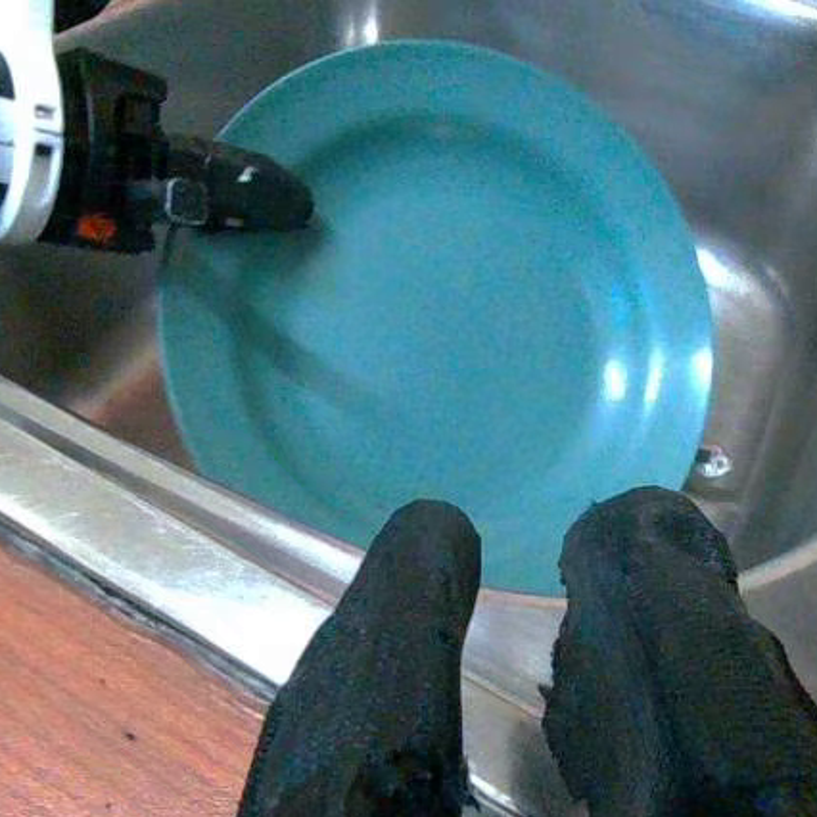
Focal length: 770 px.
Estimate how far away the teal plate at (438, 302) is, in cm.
30.0
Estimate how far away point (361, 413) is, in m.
0.290
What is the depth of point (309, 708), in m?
0.066
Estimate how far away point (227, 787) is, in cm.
12.9
